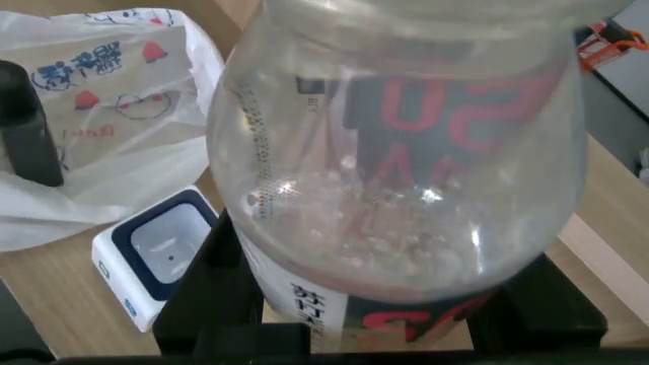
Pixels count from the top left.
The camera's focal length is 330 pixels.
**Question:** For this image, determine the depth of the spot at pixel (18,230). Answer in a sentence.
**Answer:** Its depth is about 30.4 centimetres.

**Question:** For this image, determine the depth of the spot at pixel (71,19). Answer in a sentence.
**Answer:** Its depth is about 37.8 centimetres.

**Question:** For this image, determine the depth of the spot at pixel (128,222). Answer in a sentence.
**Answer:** Its depth is about 31.5 centimetres.

